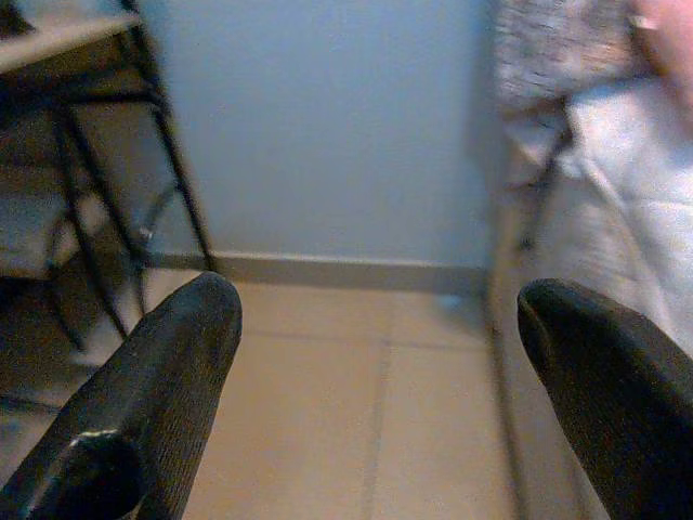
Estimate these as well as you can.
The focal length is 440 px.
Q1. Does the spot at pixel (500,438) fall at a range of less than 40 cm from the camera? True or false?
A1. false

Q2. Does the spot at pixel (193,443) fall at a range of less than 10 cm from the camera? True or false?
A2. true

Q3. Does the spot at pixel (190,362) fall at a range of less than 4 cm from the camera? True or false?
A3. false

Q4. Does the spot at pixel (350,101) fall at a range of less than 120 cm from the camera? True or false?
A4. true

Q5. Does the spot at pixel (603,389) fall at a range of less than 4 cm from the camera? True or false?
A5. false

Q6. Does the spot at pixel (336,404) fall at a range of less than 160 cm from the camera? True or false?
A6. true

